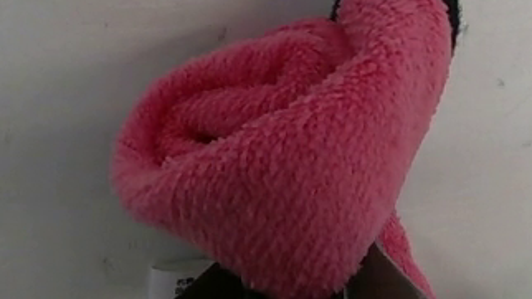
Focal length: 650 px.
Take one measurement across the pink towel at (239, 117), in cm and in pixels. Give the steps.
True size ≈ 5.2 cm
Edge pixels: (137, 106), (421, 138)
Apparent size = sqrt((421 - 137)^2 + (138 - 106)^2) = 286 px
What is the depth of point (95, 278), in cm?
14.0
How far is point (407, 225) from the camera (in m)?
0.174
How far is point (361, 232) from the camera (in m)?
0.096
